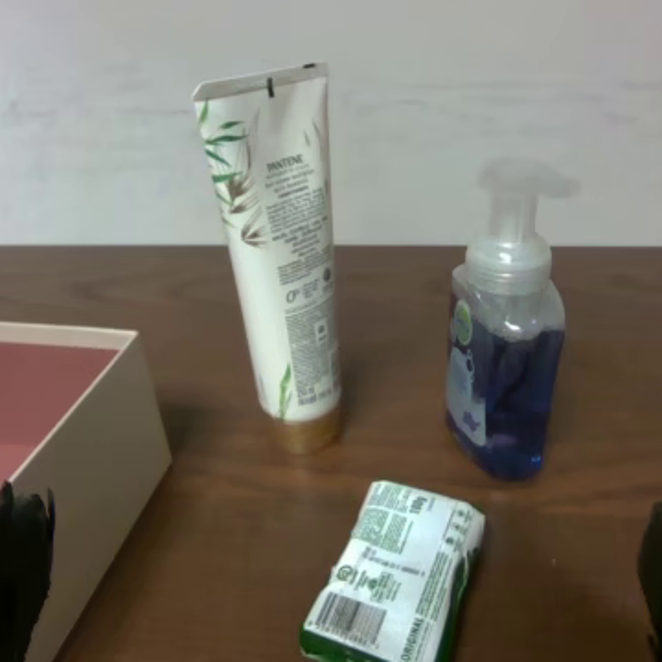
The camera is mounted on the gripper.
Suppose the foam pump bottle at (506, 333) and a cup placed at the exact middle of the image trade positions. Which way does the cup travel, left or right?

right

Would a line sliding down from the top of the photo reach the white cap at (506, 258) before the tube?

no

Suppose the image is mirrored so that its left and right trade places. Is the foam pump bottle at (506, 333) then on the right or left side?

left

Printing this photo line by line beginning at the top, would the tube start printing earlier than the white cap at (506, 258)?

yes

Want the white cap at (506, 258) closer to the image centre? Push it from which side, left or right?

right

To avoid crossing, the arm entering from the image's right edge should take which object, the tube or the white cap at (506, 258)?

the white cap

